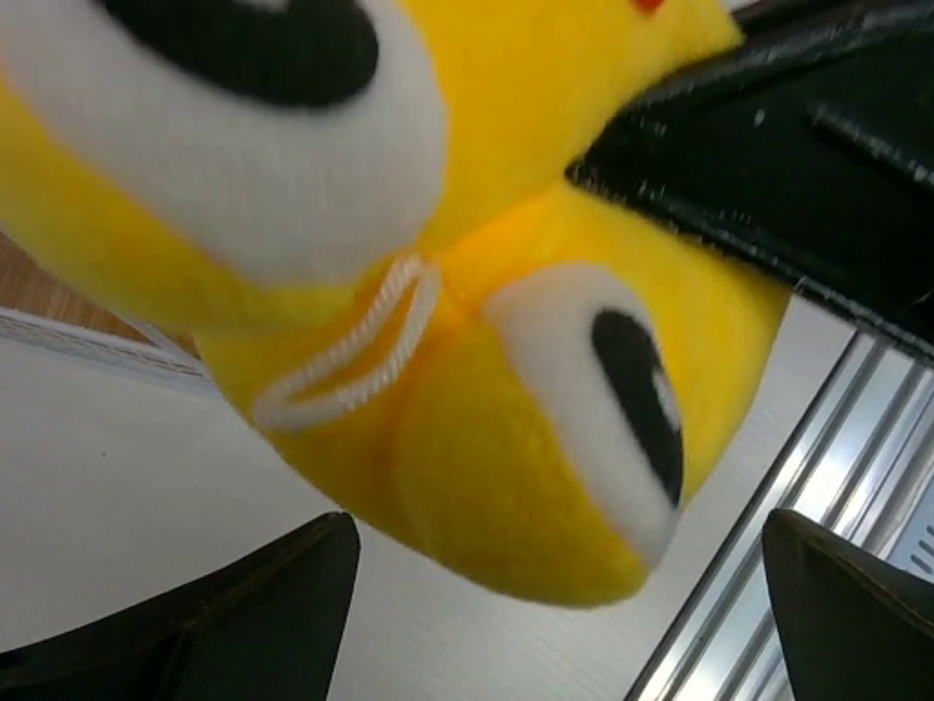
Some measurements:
required lateral move for the yellow doll = left
camera range to the yellow doll = 6.3 cm
